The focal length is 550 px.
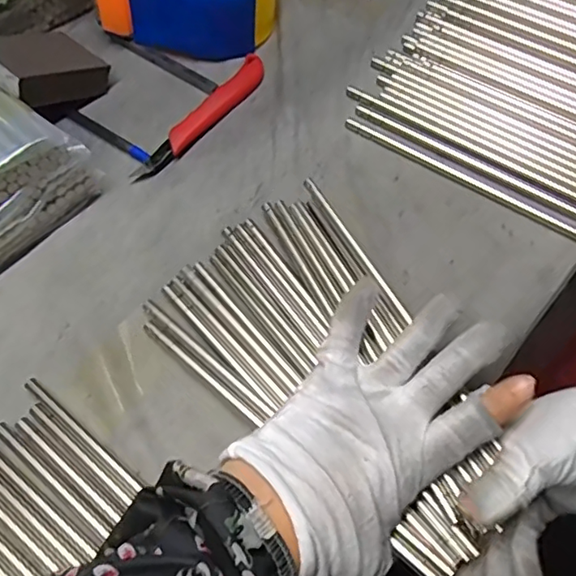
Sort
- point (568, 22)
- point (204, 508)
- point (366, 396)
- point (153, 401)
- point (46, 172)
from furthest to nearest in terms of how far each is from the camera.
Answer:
point (568, 22), point (46, 172), point (153, 401), point (366, 396), point (204, 508)

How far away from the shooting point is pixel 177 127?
1.381 ft

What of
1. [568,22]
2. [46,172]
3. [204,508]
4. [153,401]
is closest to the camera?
[204,508]

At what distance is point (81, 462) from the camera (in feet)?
1.008

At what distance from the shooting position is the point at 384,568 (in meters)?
0.268

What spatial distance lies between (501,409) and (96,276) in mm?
263

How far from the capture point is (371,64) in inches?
18.32

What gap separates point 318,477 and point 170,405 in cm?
11.6

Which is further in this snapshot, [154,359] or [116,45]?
[116,45]

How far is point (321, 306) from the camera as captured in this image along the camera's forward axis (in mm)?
342

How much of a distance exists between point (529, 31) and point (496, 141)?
115 mm

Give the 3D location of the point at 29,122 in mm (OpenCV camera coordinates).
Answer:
(-165, -106, 352)

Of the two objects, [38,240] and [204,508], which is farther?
[38,240]

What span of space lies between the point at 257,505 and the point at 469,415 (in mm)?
110

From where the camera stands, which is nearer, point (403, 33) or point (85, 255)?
point (85, 255)

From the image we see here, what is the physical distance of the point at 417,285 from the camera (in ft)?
1.197

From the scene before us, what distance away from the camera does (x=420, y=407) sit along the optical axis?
0.277 meters

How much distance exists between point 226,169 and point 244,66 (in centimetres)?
10.7

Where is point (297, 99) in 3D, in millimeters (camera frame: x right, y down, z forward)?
(7, -152, 444)

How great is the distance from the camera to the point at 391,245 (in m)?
0.378

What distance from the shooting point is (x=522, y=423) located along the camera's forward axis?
0.283 m

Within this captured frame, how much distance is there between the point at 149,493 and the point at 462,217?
0.274 m

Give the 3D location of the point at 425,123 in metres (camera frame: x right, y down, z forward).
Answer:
(0.106, -0.127, 0.428)
